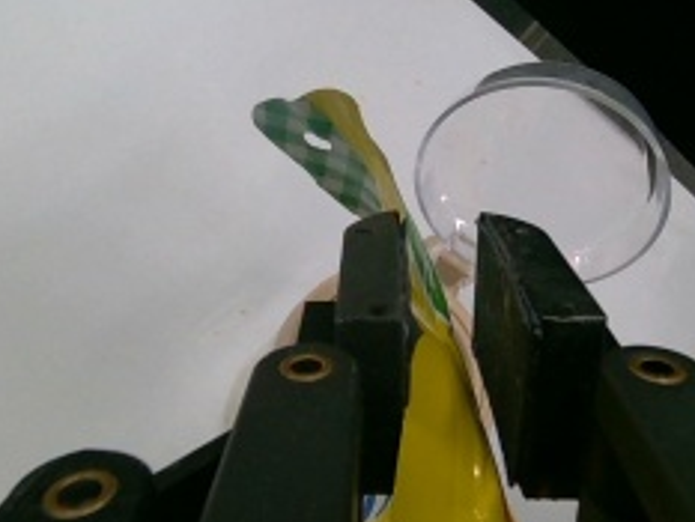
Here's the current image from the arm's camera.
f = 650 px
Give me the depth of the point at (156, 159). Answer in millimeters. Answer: 322
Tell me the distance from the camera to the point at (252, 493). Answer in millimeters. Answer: 57
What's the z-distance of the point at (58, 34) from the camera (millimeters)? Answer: 329
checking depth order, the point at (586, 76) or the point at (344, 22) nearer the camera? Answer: point at (586, 76)
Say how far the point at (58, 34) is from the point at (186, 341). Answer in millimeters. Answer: 170
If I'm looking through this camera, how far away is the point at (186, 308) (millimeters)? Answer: 299
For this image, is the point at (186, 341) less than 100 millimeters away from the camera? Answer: No
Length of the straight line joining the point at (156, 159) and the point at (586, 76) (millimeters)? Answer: 213
